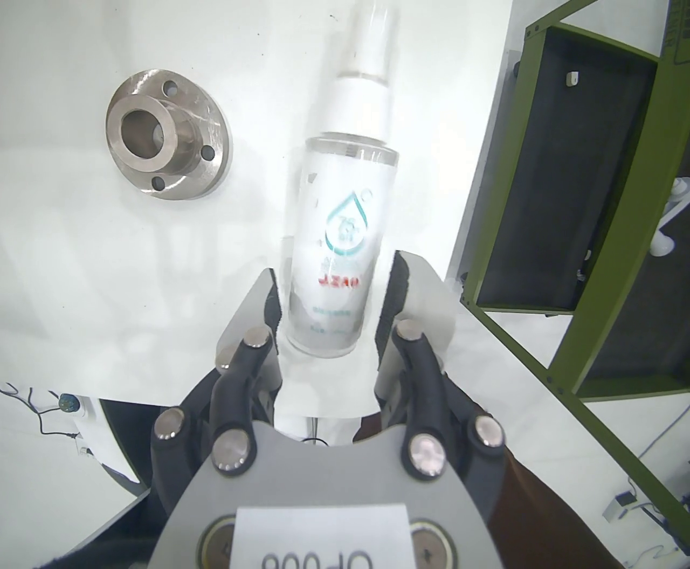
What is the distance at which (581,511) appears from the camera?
1.337 m

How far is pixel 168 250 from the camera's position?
145 millimetres

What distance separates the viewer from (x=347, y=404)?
0.189 meters

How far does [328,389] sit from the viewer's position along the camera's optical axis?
0.184 metres

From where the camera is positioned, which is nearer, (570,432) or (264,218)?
(264,218)

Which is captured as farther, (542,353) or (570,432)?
(570,432)

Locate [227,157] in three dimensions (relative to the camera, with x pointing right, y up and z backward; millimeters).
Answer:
(-51, 60, -126)

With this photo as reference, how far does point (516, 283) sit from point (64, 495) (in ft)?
6.933

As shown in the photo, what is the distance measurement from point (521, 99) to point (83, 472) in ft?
6.903

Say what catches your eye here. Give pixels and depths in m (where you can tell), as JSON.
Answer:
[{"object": "round metal flange", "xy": [167, 135], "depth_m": 0.102}, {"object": "white spray bottle", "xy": [346, 215]}, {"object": "green metal rack", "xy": [539, 161], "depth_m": 0.575}]

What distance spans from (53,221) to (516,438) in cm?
154.8

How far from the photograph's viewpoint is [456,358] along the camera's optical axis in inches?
36.83

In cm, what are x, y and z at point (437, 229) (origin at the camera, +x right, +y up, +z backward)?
(5.8, 2.7, -14.0)

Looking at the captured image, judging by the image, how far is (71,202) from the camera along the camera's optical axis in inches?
5.29

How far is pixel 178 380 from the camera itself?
182 mm

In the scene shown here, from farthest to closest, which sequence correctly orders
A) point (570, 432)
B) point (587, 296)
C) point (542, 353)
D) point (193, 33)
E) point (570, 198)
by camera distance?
1. point (570, 432)
2. point (542, 353)
3. point (570, 198)
4. point (587, 296)
5. point (193, 33)

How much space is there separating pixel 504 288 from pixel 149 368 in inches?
30.99

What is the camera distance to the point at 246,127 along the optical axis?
12.1 centimetres
